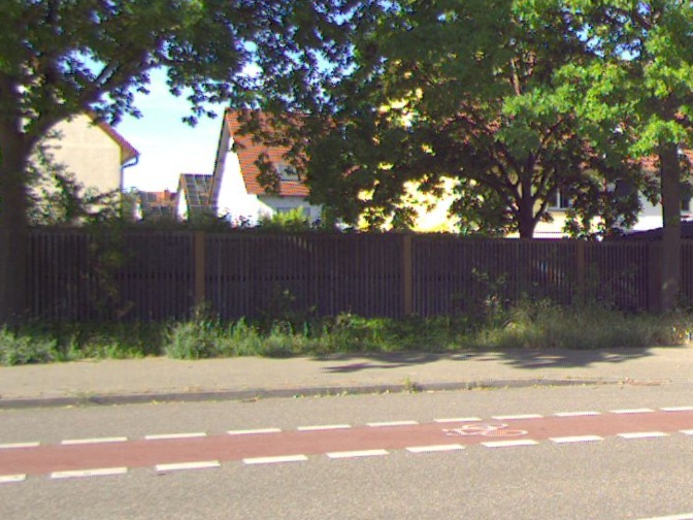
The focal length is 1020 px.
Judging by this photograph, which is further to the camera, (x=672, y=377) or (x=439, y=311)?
(x=439, y=311)

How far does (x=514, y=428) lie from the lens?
9.69 meters

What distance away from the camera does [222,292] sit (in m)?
20.3

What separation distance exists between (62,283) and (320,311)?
4.42m

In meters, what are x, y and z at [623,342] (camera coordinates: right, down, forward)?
(4.95, 1.44, 17.84)

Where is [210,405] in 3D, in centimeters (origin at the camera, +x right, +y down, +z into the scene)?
(-145, 159, 1222)

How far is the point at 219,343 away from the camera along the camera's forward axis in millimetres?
17818

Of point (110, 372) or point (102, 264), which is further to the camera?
point (102, 264)

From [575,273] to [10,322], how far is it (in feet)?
36.1

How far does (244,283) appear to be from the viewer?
20397 mm

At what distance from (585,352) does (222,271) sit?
7270 millimetres

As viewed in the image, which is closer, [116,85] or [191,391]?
[191,391]

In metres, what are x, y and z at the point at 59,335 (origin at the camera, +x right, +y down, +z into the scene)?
(-4.32, 1.15, 17.56)

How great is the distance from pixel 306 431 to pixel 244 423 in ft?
2.99

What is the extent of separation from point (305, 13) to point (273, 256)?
15.3 feet

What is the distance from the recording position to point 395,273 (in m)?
21.1

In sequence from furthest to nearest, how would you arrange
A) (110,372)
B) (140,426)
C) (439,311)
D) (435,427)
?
(439,311), (110,372), (140,426), (435,427)

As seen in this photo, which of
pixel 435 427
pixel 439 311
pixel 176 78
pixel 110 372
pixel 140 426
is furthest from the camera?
pixel 439 311

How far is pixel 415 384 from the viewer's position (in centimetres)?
1398

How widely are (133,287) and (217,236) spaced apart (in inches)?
66.4

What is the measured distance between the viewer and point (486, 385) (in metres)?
13.6

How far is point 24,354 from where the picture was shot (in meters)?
16.7

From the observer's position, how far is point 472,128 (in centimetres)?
2790
